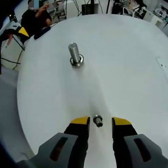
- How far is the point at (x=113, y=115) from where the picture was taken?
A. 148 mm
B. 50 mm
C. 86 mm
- A
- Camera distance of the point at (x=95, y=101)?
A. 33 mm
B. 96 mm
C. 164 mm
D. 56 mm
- C
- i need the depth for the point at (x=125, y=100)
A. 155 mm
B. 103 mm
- A
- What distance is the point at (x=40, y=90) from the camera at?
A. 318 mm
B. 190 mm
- B
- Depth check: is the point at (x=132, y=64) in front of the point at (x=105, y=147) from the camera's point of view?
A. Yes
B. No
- B
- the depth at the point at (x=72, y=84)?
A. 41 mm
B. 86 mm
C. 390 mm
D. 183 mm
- D
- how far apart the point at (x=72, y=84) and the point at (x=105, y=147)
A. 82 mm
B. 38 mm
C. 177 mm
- C
